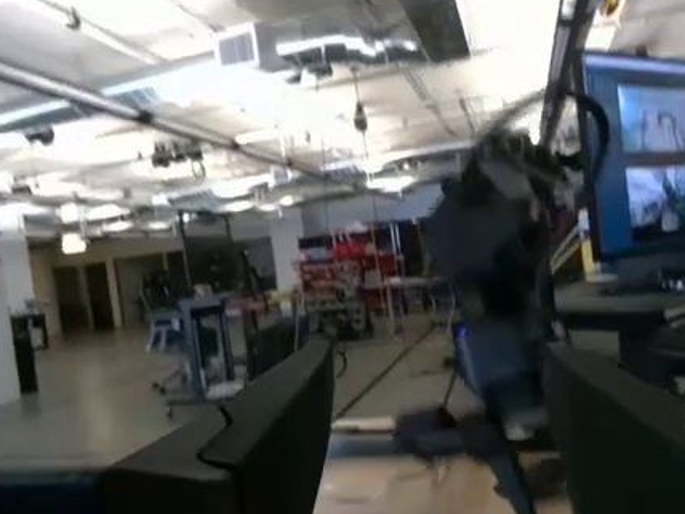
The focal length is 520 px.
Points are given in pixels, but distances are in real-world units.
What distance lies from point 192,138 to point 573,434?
478.0 centimetres

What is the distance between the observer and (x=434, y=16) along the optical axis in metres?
3.151

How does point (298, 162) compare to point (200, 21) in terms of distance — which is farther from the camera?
point (298, 162)

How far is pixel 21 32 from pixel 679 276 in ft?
12.086

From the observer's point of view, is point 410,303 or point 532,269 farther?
point 410,303

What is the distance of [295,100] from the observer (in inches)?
175.83

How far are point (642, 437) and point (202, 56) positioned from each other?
12.455ft

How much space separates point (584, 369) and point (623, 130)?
760 millimetres

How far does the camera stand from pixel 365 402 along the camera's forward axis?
3.084 meters

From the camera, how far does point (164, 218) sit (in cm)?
474.4

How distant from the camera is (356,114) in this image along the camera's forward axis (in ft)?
14.586

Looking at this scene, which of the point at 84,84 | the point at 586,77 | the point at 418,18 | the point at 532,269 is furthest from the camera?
the point at 84,84

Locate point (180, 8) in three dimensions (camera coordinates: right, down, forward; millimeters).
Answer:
(-927, -1429, 3115)

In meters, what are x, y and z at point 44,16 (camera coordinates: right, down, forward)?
(-1.668, -1.349, 3.104)

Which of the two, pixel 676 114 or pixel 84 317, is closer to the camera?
pixel 676 114

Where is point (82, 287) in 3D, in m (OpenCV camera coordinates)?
(-2.276, 0.273, 4.774)

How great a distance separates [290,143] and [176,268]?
1.429 m

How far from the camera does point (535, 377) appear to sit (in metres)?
0.312

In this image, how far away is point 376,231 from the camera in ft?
14.324

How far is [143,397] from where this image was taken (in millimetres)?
3932

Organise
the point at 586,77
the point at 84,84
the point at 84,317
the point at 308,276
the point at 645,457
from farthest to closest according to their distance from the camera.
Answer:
the point at 84,317, the point at 308,276, the point at 84,84, the point at 586,77, the point at 645,457

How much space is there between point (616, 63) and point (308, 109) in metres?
3.918

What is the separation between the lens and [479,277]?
31.2 centimetres
